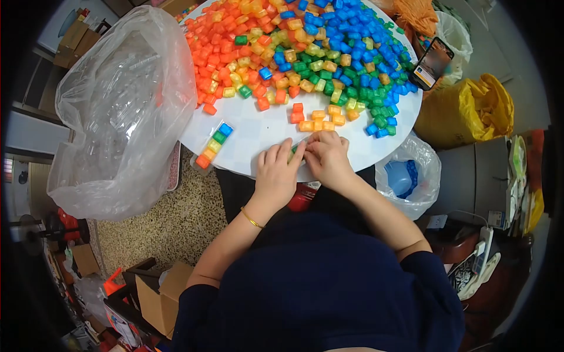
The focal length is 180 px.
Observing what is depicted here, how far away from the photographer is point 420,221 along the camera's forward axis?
72.7cm

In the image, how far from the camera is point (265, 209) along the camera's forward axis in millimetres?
311

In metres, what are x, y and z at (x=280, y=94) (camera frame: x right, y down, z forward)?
(-0.002, -0.162, 0.352)

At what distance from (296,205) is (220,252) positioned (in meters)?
0.321

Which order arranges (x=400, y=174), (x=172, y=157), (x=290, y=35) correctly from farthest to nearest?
(x=400, y=174), (x=172, y=157), (x=290, y=35)

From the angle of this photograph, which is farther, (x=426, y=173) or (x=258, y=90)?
(x=426, y=173)

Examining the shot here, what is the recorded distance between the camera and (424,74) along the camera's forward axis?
1.042 feet

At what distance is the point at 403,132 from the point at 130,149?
26.85 inches

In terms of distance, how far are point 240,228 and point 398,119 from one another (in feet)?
1.446

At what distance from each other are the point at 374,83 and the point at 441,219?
839mm

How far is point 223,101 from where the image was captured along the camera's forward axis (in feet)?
1.246

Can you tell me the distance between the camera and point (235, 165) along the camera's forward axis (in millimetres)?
367

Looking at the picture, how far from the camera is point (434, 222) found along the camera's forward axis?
0.692 meters

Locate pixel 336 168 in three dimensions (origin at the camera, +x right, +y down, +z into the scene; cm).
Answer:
(9.1, -0.6, 29.1)

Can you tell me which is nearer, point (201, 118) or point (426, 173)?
point (201, 118)

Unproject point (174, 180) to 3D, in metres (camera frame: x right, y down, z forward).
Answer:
(-0.320, 0.027, 0.473)

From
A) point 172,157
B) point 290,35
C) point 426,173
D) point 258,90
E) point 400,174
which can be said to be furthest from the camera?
point 400,174

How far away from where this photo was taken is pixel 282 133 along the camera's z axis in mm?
374

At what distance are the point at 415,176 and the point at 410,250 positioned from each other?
726mm

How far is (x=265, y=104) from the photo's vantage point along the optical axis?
0.366m

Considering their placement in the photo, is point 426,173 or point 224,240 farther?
point 426,173

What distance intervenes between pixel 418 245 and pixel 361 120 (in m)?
0.295

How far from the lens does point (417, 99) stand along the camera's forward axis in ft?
1.239
